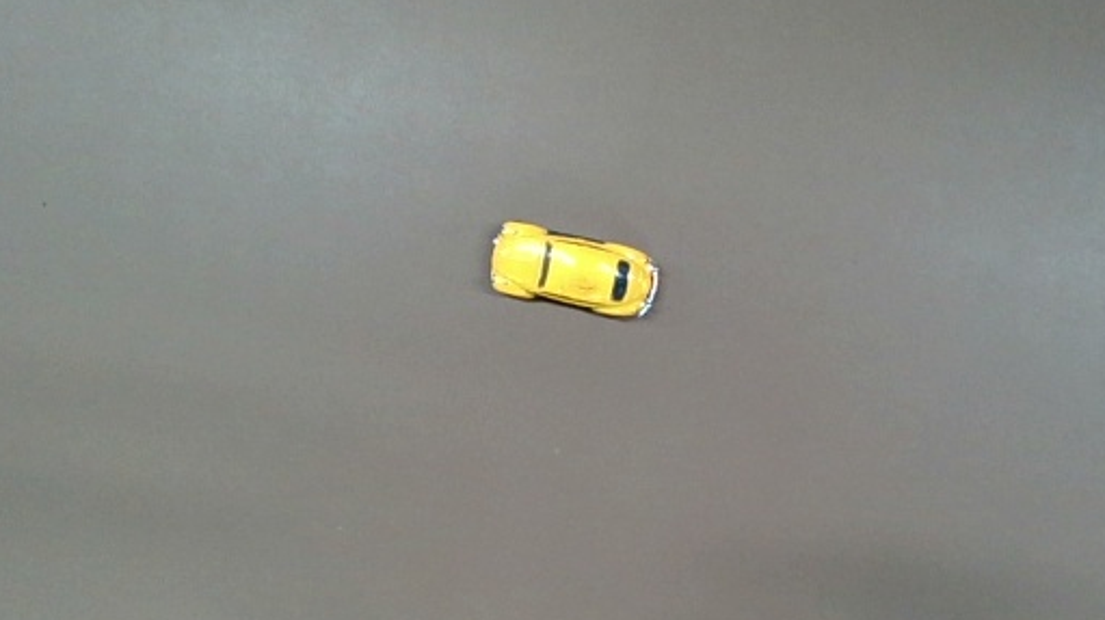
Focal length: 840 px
I'd like to know the width of the yellow beetle car.
a. 4.3 centimetres
b. 2.4 centimetres
-> a
Okay, and how long is the yellow beetle car?
a. 5.6 centimetres
b. 2.8 centimetres
c. 1.5 centimetres
d. 10.8 centimetres
-> d
